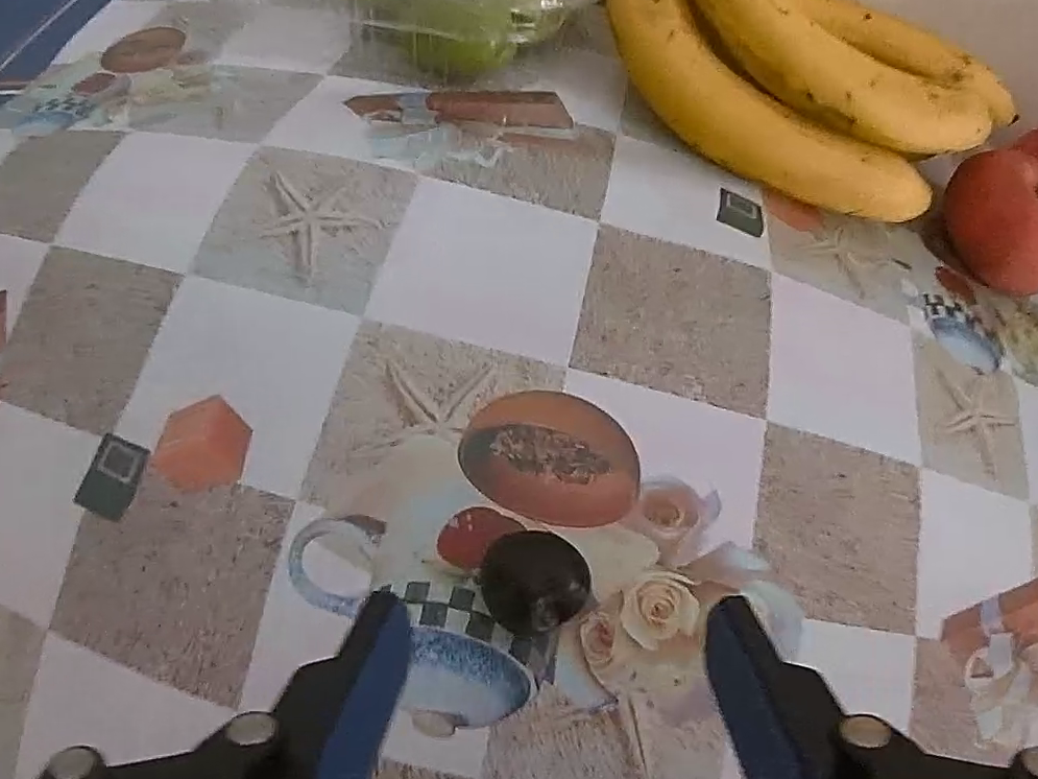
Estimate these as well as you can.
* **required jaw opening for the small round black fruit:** 27 mm
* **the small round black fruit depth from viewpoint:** 153 mm
